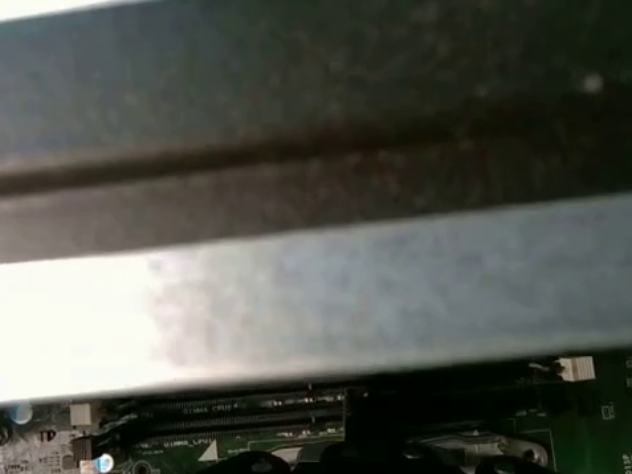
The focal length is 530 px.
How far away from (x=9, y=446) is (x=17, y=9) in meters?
0.177

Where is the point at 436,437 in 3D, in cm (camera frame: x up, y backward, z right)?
(-6.4, -16.5, 3.9)

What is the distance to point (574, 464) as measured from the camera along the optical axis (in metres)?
0.161

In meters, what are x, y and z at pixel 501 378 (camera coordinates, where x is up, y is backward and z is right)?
(-0.045, -0.165, 0.060)

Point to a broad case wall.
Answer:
[346, 176]

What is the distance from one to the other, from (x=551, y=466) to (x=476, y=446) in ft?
0.083

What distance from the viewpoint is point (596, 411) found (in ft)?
0.532

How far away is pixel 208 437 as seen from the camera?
176 mm

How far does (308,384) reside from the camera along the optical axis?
0.564 feet

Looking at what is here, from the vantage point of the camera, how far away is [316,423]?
17.1 centimetres

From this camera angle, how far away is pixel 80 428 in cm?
16.7

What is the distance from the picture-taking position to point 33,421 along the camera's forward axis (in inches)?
7.12

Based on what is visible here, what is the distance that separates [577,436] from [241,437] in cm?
10.9

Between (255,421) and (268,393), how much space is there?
10 mm

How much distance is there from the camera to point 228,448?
175 mm
